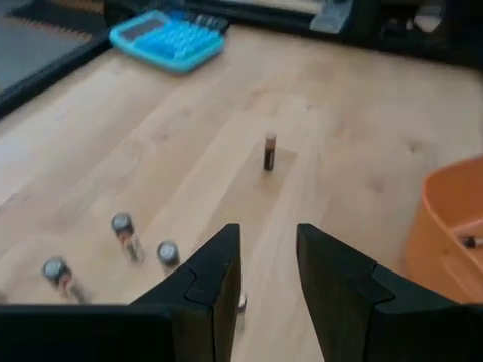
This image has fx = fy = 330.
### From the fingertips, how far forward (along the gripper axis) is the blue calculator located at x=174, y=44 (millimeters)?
That'd be 416 millimeters.

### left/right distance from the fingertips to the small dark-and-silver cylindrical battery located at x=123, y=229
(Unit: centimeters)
Around 9.3 centimeters to the left.

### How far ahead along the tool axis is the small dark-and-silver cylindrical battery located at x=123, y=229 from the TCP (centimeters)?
Close to 11.0 centimeters.

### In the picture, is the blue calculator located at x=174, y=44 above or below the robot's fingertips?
The blue calculator located at x=174, y=44 appears above the robot's fingertips in the picture.

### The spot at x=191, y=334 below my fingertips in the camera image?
Yes.

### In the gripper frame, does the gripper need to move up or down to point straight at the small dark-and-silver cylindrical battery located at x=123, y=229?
Move the gripper down.

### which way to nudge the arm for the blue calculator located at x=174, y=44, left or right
From what I can see, left.

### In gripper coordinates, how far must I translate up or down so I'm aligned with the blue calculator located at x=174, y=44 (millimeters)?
It's 85 millimeters up.

